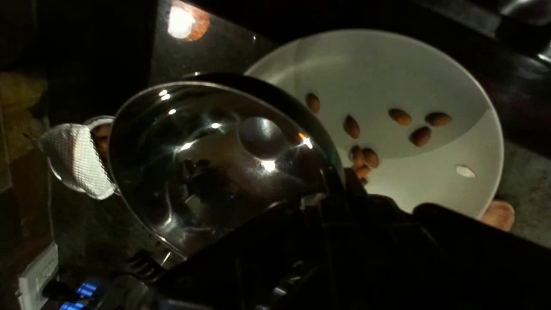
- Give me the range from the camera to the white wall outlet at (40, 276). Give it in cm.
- It's about 44.9 cm away.
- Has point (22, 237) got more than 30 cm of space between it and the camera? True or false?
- true
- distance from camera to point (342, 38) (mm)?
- 235 mm from the camera.
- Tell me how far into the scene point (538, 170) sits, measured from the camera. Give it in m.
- 0.278 m or so.
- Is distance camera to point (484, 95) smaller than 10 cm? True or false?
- false
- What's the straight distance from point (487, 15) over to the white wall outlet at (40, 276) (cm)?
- Roughly 60.1 cm.
